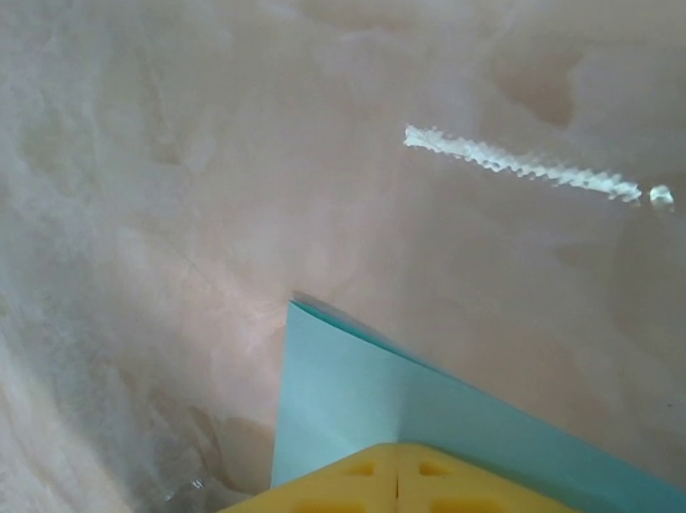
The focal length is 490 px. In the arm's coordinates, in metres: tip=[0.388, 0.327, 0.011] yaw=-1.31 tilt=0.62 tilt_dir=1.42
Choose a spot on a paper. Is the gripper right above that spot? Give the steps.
Paper: at (361, 397)
Where the gripper would land: (403, 465)
Offset right in the picture ≈ -0.009 m
Offset up in the picture ≈ 0.012 m
Picture right, in the arm's axes = (cos(yaw), sin(yaw)) = (cos(-1.31), sin(-1.31)) = (0.258, -0.966)
Picture up, in the arm's axes = (-sin(yaw), cos(yaw)) = (0.966, 0.258)
Move = offset right * picture right + offset up * picture up = -0.009 * (0.258, -0.966) + 0.012 * (0.966, 0.258) = (0.009, 0.012) m
Target = tip + move = (0.388, 0.327) + (0.009, 0.012) = (0.397, 0.339) m
Distance to move = sqrt(0.009^2 + 0.012^2) = 0.015 m
Lined up (within 0.02 m)? 0.015 < 0.02, so yes
